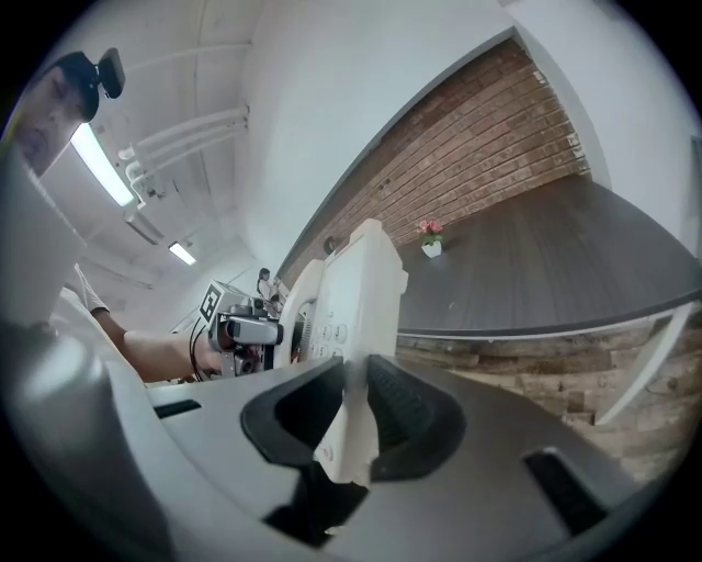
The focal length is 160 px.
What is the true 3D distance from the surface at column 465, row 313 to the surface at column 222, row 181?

That's roughly 338.6 centimetres.

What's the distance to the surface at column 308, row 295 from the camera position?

The surface at column 308, row 295 sits about 18.7 centimetres away.

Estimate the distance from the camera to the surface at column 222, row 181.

Close to 203.0 centimetres.

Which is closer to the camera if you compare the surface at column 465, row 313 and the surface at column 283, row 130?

I'd say the surface at column 465, row 313.

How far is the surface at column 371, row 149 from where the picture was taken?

The surface at column 371, row 149 sits about 92.3 centimetres away.

